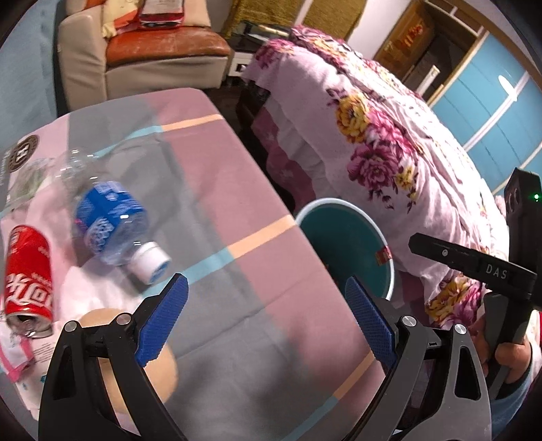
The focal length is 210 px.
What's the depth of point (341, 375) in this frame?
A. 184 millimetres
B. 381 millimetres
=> A.
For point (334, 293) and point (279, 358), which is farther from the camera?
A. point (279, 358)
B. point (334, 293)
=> B.
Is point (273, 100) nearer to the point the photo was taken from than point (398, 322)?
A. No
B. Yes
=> A.
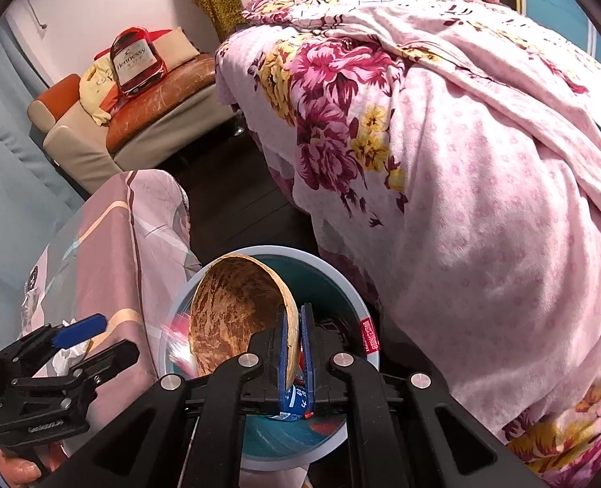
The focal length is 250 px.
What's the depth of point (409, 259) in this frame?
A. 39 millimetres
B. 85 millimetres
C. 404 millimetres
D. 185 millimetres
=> D.
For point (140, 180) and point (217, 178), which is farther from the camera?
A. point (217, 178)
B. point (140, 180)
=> A.
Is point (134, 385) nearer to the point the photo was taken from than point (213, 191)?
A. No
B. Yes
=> B.
